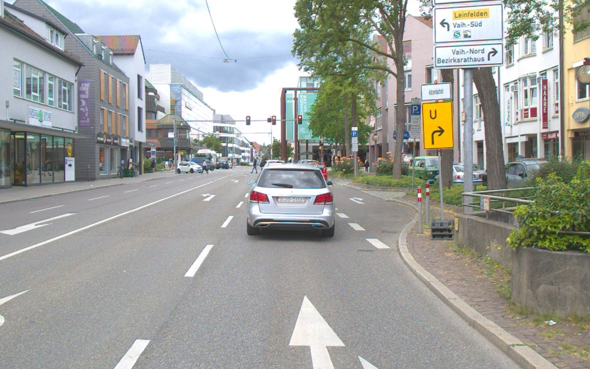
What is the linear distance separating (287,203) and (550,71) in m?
33.5

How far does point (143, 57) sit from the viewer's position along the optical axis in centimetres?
6542

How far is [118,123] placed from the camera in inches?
2132

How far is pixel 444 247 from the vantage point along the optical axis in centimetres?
1117

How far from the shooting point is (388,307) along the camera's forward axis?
687 cm

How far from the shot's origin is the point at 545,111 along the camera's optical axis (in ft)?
132

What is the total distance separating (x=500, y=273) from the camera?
805cm

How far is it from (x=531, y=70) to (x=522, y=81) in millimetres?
1176

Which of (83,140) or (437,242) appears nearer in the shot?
(437,242)

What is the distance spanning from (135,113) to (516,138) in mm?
36003

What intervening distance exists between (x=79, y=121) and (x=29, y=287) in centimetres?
4246

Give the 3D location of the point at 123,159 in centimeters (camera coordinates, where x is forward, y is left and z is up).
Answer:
(5790, 1602, 225)

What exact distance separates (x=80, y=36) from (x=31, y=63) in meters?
16.3

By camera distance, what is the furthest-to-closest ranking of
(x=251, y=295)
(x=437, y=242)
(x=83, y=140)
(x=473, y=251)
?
(x=83, y=140) > (x=437, y=242) > (x=473, y=251) > (x=251, y=295)

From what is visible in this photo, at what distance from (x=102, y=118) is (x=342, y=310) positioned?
152 feet

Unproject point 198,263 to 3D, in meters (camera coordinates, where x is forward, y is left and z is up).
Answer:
(9.41, 1.46, -1.13)

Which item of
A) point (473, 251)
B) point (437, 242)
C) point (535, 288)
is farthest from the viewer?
point (437, 242)

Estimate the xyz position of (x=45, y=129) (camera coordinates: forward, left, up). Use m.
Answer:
(34.12, 13.75, 2.88)

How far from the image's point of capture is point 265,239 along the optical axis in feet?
40.8

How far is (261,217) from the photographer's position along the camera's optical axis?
1196 cm

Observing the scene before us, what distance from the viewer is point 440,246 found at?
1177cm

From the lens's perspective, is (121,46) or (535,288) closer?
(535,288)

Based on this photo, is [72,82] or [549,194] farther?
[72,82]
